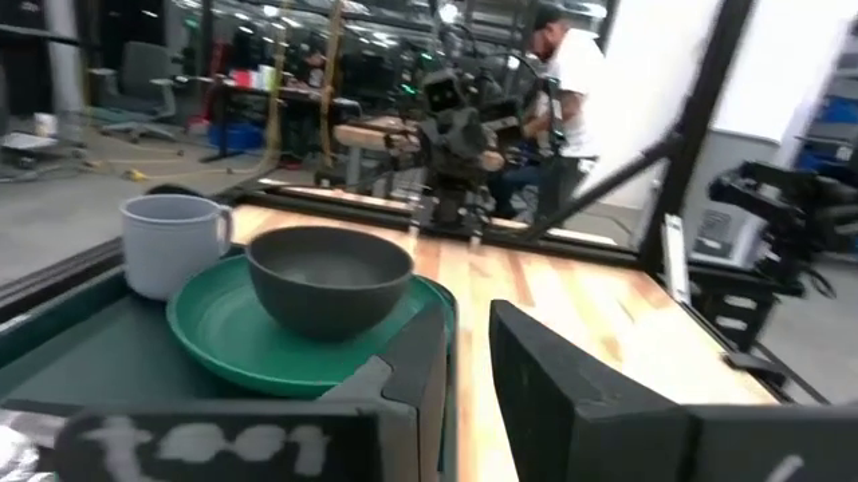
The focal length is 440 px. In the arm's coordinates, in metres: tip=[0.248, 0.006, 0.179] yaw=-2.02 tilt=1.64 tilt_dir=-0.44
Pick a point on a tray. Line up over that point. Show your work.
Tray: pixel (90, 350)
Spot straight below the gripper: below the image
Error right in the image: about -0.261 m
Error up in the image: about 0.208 m
Image right, in the arm's axes = (cos(yaw), sin(yaw)) = (cos(-2.02), sin(-2.02)) = (-0.434, -0.901)
Image up, in the arm's axes = (-sin(yaw), cos(yaw)) = (0.901, -0.434)
Move = error right * image right + error up * image up = -0.261 * (-0.434, -0.901) + 0.208 * (0.901, -0.434) = (0.301, 0.145) m
Goal = tip + move = (0.248, 0.006) + (0.301, 0.145) = (0.549, 0.151) m
Length of the move = sqrt(0.301^2 + 0.145^2) = 0.334 m
Lined up before the move (within 0.02 m)? 0.334 >= 0.02, so no
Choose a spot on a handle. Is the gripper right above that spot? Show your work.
Handle: pixel (224, 208)
Spot straight below the gripper: below the image
Error right in the image: about -0.217 m
Error up in the image: about 0.343 m
Image right, in the arm's axes = (cos(yaw), sin(yaw)) = (cos(-2.02), sin(-2.02)) = (-0.434, -0.901)
Image up, in the arm's axes = (-sin(yaw), cos(yaw)) = (0.901, -0.434)
Move = error right * image right + error up * image up = -0.217 * (-0.434, -0.901) + 0.343 * (0.901, -0.434) = (0.403, 0.047) m
Goal = tip + move = (0.248, 0.006) + (0.403, 0.047) = (0.651, 0.053) m
Length of the move = sqrt(0.403^2 + 0.047^2) = 0.406 m
Lined up (within 0.02 m)? 0.406 >= 0.02, so no
